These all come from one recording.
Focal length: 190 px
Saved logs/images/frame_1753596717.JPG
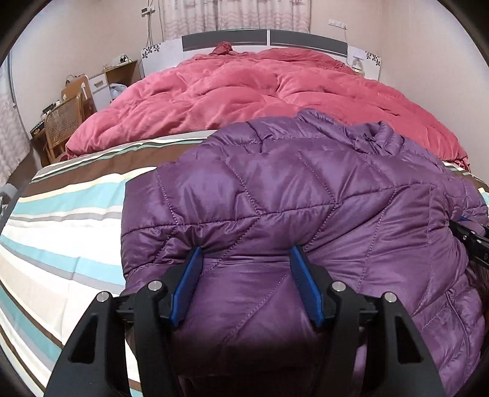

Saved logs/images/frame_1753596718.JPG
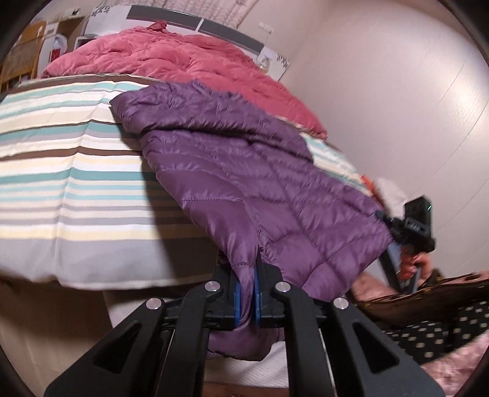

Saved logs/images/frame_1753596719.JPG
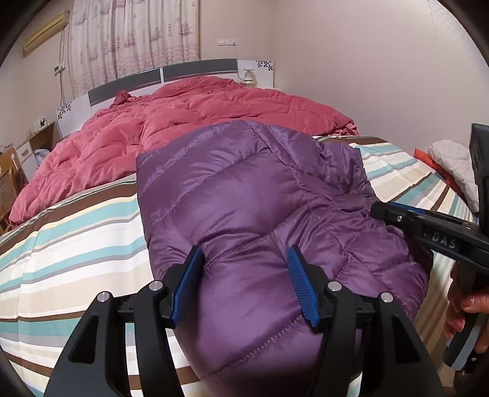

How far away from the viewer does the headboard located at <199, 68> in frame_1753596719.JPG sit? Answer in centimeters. 173.0
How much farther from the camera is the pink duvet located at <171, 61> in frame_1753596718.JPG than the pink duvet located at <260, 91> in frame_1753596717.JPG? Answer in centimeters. 14.1
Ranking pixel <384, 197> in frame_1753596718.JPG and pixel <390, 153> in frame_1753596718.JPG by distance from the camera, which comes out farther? pixel <390, 153> in frame_1753596718.JPG
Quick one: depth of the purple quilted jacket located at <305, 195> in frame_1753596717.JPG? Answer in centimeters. 12.4
